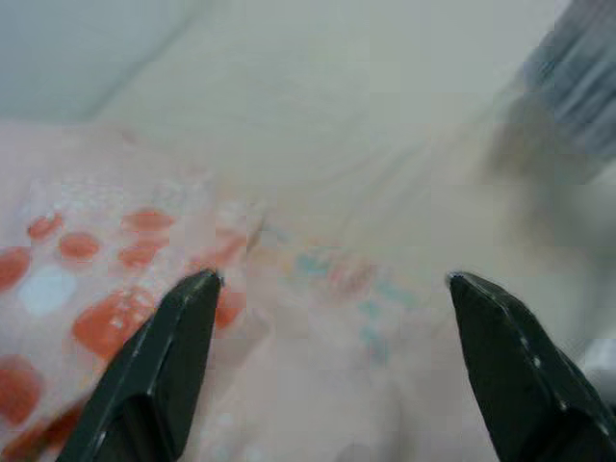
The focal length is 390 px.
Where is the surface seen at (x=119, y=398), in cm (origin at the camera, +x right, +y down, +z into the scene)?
(-3.2, 2.9, 6.6)

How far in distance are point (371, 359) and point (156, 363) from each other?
0.189 metres

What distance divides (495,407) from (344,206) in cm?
50.5

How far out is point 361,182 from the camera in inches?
23.34

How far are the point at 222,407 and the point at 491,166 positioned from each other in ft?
1.813

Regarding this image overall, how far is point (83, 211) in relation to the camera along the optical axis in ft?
0.978

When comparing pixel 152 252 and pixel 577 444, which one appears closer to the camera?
pixel 577 444

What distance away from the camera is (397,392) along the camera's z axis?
22.6cm

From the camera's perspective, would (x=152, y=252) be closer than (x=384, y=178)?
Yes

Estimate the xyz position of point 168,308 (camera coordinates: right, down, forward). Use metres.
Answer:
(-0.031, 0.017, 0.085)

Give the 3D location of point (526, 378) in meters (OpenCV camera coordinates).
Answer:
(0.042, 0.029, 0.075)

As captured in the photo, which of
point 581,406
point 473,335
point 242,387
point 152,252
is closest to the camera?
point 581,406

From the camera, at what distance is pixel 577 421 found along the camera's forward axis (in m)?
0.065

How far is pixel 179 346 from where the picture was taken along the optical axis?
8.1 centimetres

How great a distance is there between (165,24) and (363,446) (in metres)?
0.969

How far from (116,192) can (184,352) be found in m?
0.291

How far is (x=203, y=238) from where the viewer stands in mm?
294

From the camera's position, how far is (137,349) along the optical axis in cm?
7.5

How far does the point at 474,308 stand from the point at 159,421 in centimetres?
7.6

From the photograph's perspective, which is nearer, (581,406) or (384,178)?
(581,406)

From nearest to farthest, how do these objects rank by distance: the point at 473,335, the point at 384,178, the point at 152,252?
the point at 473,335
the point at 152,252
the point at 384,178

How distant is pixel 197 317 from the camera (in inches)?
3.67

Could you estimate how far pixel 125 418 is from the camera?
6.6 centimetres
